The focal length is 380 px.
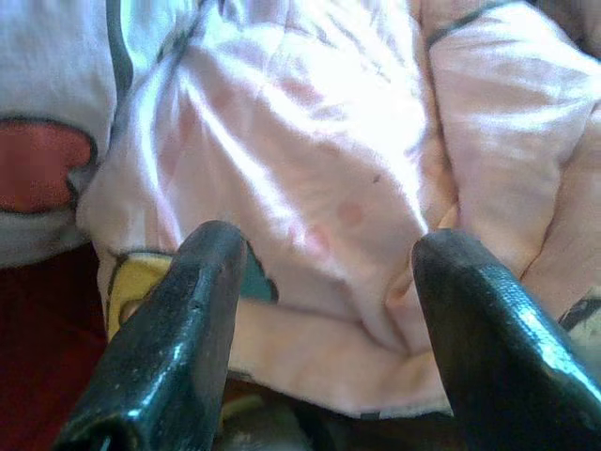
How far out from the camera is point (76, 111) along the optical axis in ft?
0.571

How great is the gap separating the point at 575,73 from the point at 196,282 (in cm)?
22.9

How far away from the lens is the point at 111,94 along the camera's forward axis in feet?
0.590

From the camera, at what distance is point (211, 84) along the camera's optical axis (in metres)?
0.212

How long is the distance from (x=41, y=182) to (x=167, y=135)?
0.063m

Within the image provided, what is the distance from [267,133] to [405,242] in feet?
0.303

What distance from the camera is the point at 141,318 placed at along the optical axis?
63mm

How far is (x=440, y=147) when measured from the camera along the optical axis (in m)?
0.221

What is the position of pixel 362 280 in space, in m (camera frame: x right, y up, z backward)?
(0.032, -0.029, -0.197)

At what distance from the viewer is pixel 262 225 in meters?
0.197

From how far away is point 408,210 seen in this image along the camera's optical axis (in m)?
0.193

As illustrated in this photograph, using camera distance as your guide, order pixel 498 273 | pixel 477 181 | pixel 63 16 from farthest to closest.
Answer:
pixel 477 181 > pixel 63 16 > pixel 498 273

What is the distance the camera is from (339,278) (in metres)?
0.198

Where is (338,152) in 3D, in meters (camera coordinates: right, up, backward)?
(0.021, 0.038, -0.202)

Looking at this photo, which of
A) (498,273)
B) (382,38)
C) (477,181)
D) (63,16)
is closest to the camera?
(498,273)

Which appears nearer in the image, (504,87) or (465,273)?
(465,273)

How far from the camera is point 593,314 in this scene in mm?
146

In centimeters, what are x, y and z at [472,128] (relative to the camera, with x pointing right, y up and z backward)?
(9.6, 5.3, -20.9)

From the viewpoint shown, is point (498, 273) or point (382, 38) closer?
point (498, 273)

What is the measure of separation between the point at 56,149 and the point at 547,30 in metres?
0.288

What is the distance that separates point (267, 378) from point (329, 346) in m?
0.039

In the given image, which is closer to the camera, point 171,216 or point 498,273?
point 498,273

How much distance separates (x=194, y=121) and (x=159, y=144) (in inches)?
0.88
